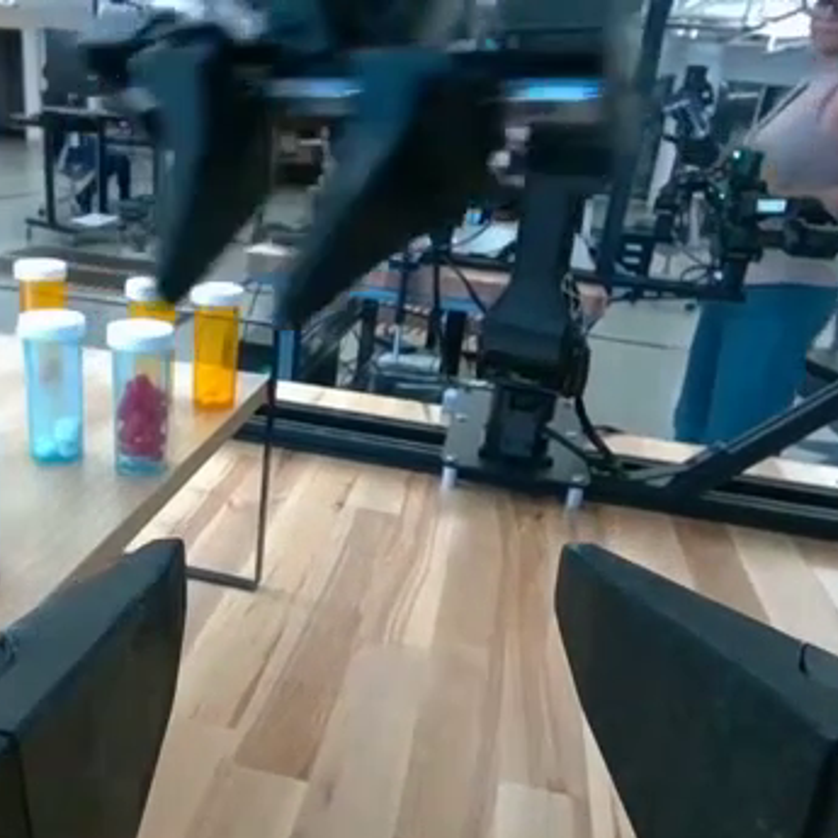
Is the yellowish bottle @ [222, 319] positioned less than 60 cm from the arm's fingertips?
yes
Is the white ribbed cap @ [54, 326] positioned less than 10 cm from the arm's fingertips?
no
